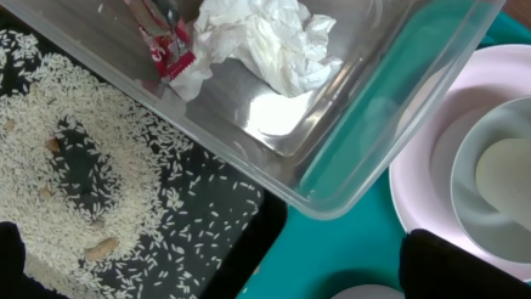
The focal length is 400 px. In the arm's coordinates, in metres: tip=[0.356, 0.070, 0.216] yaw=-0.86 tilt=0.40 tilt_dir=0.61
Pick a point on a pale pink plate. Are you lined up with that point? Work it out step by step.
Pale pink plate: pixel (510, 72)
Where the gripper would land: (203, 154)
Offset right in the picture ~ 0.242 m
Offset up in the picture ~ 0.051 m
Picture right, in the arm's axes = (cos(yaw), sin(yaw)) = (cos(-0.86), sin(-0.86)) = (0.652, -0.758)
Picture up, in the arm's axes = (-sin(yaw), cos(yaw)) = (0.758, 0.652)
Move = offset right * picture right + offset up * picture up = 0.242 * (0.652, -0.758) + 0.051 * (0.758, 0.652) = (0.196, -0.150) m
New position = tip + move = (0.356, 0.070) + (0.196, -0.150) = (0.552, -0.080) m
Length of the move = sqrt(0.196**2 + (-0.150)**2) = 0.247 m
Lined up (within 0.02 m)? 0.247 >= 0.02, so no
